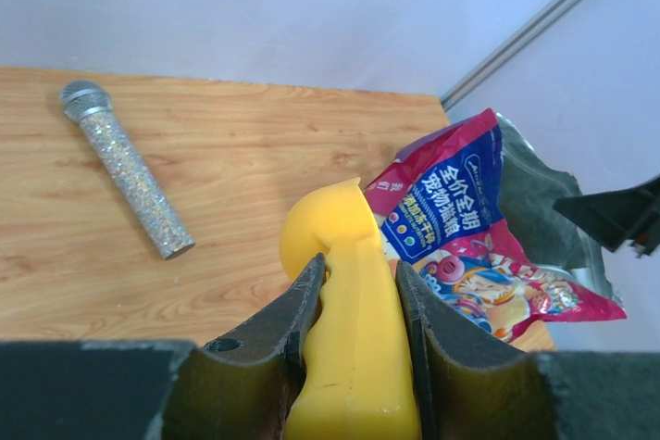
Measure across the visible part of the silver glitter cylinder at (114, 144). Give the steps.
Real size: about 22.9 cm
Edge pixels: (72, 82), (185, 250)
Size in the image = sqrt((185 - 72)^2 + (250 - 82)^2) = 202 px
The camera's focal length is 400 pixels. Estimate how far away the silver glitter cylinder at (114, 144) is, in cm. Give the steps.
Distance = focal length * real size / size in the image = 400 * 22.9 / 202 = 45.3 cm
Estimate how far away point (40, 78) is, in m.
0.475
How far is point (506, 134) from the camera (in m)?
0.416
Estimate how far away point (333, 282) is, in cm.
12.3
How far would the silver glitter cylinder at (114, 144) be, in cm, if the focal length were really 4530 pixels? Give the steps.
Distance = focal length * real size / size in the image = 4530 * 22.9 / 202 = 513.5 cm
